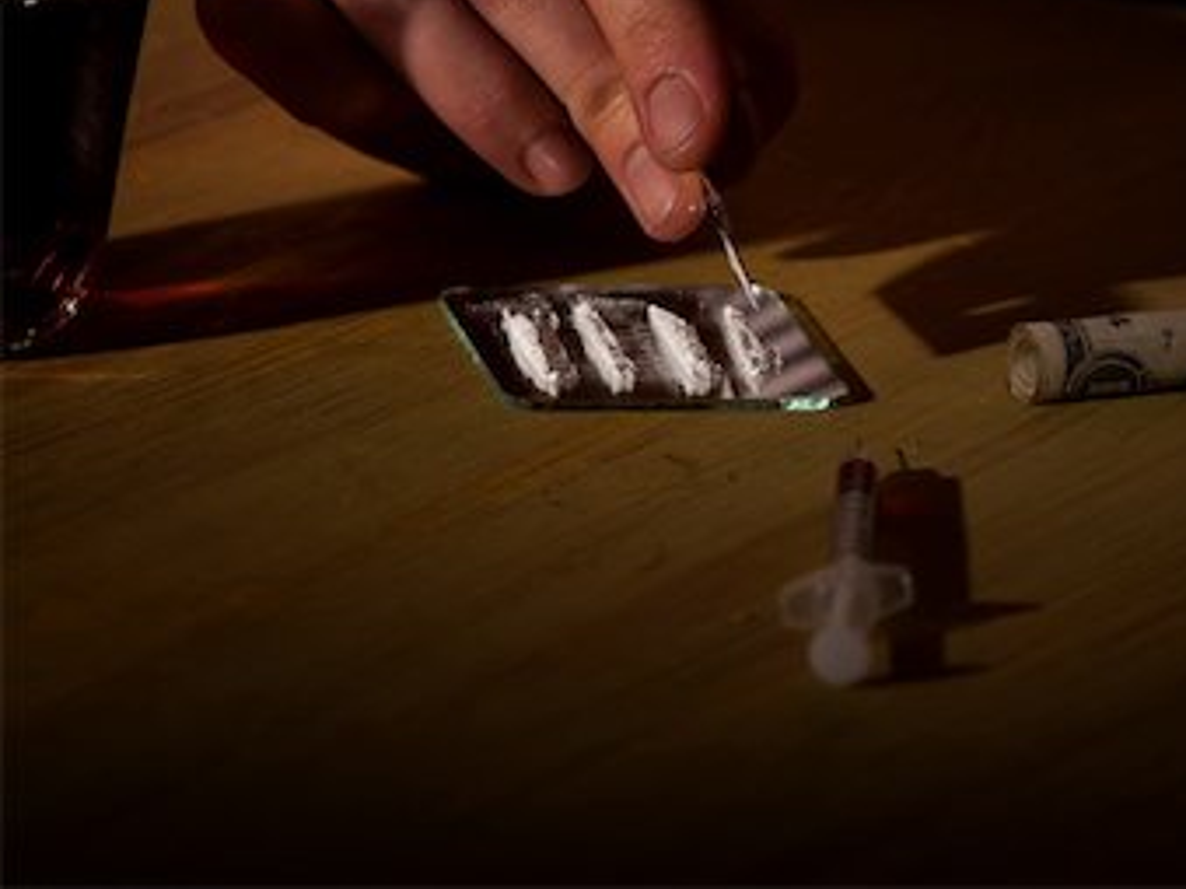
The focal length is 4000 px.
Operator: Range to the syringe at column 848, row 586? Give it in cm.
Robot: 59.6 centimetres
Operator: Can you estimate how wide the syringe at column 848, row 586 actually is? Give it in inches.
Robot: 0.8 inches
